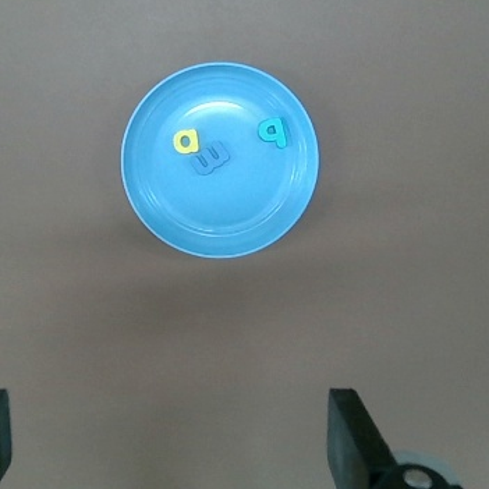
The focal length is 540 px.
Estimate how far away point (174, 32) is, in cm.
54.2
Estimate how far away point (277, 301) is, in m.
0.594
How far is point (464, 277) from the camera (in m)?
0.593
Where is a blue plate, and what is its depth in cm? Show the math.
Pixel: (220, 145)
Edge pixels: (121, 160), (318, 160)
Span in the image = 318 − 121 = 197 px
Real span ≈ 19.7 cm
Depth = focal length × real span / span in the image = 540 × 19.7 / 197 = 54.0 cm
